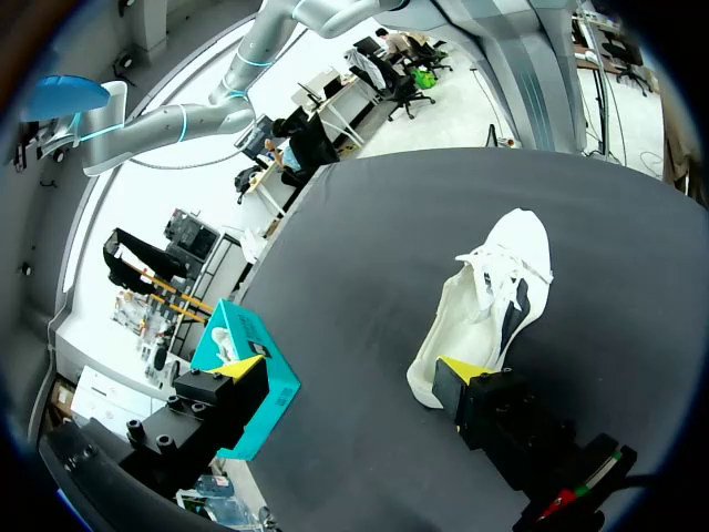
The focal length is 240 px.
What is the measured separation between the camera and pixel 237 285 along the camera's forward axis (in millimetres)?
2991

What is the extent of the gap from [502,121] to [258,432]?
7.823 feet

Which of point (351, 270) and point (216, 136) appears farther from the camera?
point (216, 136)

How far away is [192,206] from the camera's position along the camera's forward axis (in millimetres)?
2381

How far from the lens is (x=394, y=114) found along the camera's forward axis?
267.2 centimetres

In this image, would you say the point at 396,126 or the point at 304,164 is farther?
the point at 396,126

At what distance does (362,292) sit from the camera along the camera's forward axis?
465mm

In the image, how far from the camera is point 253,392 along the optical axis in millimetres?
85

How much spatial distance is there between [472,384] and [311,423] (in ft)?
1.372

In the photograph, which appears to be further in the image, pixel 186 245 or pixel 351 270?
pixel 186 245

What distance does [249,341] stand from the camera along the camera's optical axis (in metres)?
0.495

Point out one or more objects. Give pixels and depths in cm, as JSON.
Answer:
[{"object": "shoe", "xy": [487, 293], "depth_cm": 18.2}]

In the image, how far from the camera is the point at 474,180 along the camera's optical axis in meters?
0.403

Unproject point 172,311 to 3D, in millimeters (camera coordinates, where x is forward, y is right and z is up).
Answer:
(2217, -2211, -495)

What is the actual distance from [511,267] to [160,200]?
3.311 m

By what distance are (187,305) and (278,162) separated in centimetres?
193.8

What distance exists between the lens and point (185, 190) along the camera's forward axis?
89.16 inches

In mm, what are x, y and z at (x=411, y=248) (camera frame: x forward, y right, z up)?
(435, 112, 43)
